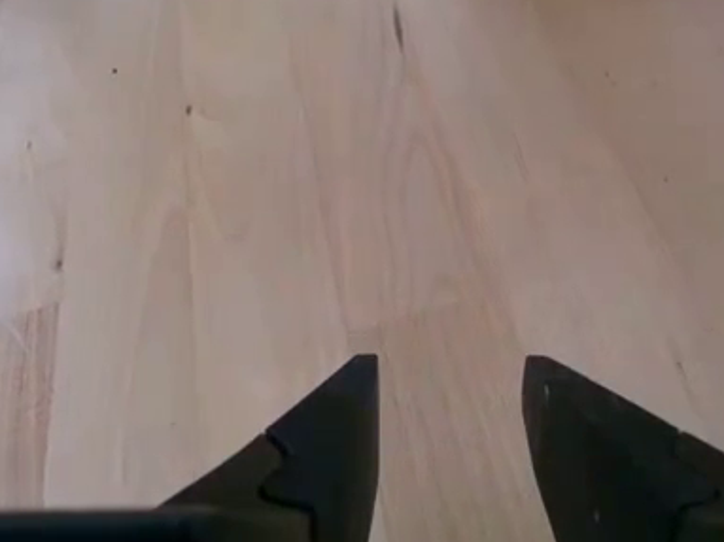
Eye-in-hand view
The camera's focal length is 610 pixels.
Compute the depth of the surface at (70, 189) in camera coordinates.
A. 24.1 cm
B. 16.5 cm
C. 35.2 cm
A
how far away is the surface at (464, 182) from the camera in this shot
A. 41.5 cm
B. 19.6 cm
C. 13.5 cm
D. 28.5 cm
B
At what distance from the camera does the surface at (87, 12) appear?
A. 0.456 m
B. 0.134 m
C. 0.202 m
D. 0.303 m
D
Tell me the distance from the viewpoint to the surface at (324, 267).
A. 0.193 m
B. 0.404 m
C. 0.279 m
A
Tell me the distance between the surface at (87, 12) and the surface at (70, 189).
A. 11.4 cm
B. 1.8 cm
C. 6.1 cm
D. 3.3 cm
A
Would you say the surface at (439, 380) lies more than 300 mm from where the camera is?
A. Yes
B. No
B
